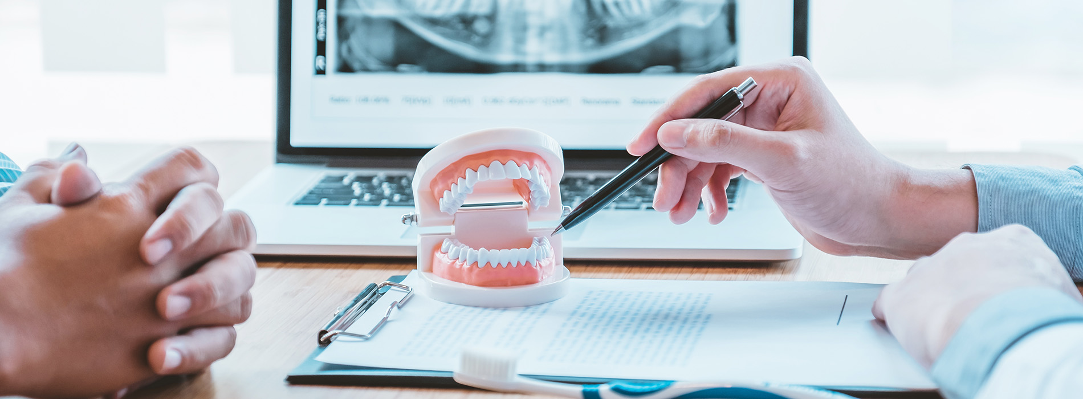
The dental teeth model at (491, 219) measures 7 centimetres across.
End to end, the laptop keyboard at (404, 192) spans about 29 centimetres.
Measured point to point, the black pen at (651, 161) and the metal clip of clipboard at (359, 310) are 16 centimetres apart.
